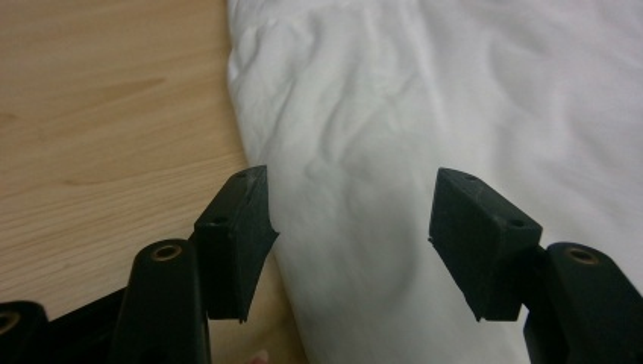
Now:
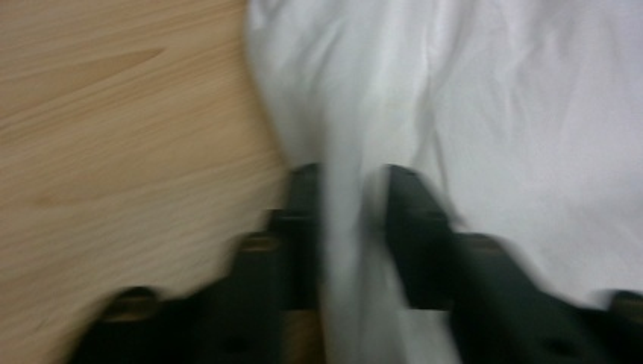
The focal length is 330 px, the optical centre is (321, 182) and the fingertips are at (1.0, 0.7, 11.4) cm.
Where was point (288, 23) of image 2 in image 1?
[256, 77]
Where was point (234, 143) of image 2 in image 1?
[216, 145]
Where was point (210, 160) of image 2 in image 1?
[198, 156]
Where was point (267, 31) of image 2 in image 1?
[241, 81]
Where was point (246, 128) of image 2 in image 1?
[226, 135]
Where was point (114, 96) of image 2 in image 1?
[127, 110]
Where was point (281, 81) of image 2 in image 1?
[251, 117]
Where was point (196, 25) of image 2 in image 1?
[191, 62]
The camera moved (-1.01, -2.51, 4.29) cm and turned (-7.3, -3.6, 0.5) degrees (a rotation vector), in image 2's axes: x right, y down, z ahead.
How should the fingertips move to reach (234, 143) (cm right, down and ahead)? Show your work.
Same point in image 1: (216, 145)
Lens distortion: small
With the camera's turn undone = (216, 145) rotated by (7.3, 3.6, -0.5) degrees = (236, 103)
Parallax in y = 103 - 143 = -40 px
Pixels from centre = 103 - 182 = -79 px
Depth = (focal length · move down - pixels from centre · move ahead) / parallax = (330 · (-2.51) - (-79) · 4.29) / (-40) = (-828.3 - (-338.91)) / (-40) = -489.39 / (-40) = 12.2 cm
Right of the camera = (x - centre x) · depth / focal length = (234 - 321) · 12.2 / 330 = -3.2 cm
Down from the camera = (y - centre y) · depth / focal length = (143 - 182) · 12.2 / 330 = -1.4 cm
From the fingertips = (right, down, depth) - fingertips = (-3.2, -1.4, 12.2) - (1.0, 0.7, 11.4) = (-4.2, -2.1, 0.8) cm
Between the fingers? no
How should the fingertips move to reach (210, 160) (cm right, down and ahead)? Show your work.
Same point in image 1: (198, 156)
Lens distortion: small
With the camera's turn undone = (198, 156) rotated by (7.3, 3.6, -0.5) degrees = (219, 115)
Parallax in y = 115 - 160 = -45 px
Pixels from centre = 115 - 182 = -67 px
Depth = (focal length · move down - pixels from centre · move ahead) / parallax = (330 · (-2.51) - (-67) · 4.29) / (-45) = (-828.3 - (-287.43)) / (-45) = -540.87 / (-45) = 12.0 cm
Right of the camera = (x - centre x) · depth / focal length = (210 - 321) · 12.0 / 330 = -4.0 cm
Down from the camera = (y - centre y) · depth / focal length = (160 - 182) · 12.0 / 330 = -0.8 cm
From the fingertips = (right, down, depth) - fingertips = (-4.0, -0.8, 12.0) - (1.0, 0.7, 11.4) = (-5.0, -1.5, 0.6) cm
Between the fingers? no
